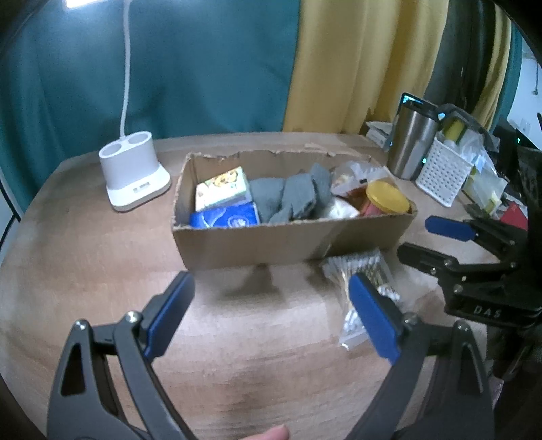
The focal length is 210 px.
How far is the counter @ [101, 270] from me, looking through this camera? Maybe 17.2 cm.
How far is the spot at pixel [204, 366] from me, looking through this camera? Maybe 13.1 cm.
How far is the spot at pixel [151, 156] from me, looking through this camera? Maybe 27.1 cm.
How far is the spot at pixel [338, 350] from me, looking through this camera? Maybe 15.0 cm.
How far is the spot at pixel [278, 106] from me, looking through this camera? Maybe 41.9 cm.
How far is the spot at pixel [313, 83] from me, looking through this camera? Maybe 37.6 cm.
